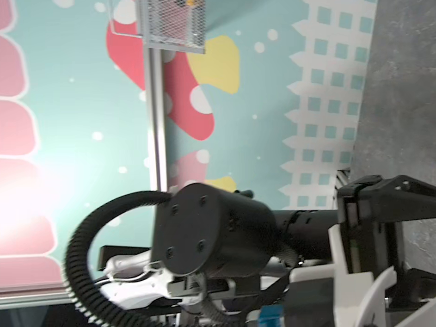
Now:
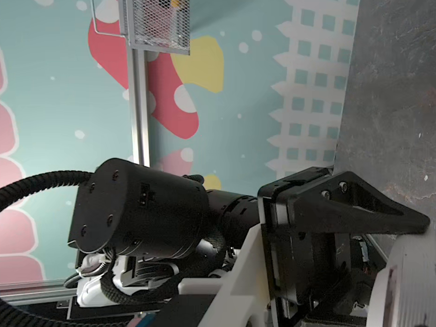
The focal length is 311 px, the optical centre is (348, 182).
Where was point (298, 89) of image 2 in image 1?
[315, 89]
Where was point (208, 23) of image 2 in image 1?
[223, 23]
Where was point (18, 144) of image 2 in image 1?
[38, 146]
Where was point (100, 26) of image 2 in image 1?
[117, 27]
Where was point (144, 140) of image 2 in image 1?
[160, 142]
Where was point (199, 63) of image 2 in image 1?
[214, 63]
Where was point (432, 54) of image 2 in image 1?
out of view
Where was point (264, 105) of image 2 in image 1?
[280, 106]
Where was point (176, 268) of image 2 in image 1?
moved
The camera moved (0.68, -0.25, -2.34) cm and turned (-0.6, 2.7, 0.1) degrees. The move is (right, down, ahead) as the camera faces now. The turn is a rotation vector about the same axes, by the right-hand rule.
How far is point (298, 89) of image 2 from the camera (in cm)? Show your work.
In image 1: (315, 89)
Lens distortion: small, but non-square pixels can throw off triangulation
Depth by eye ≈ 73.9 cm
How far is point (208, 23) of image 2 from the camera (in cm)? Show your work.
In image 1: (223, 23)
Lens distortion: small, but non-square pixels can throw off triangulation
Depth by eye ≈ 62.4 cm
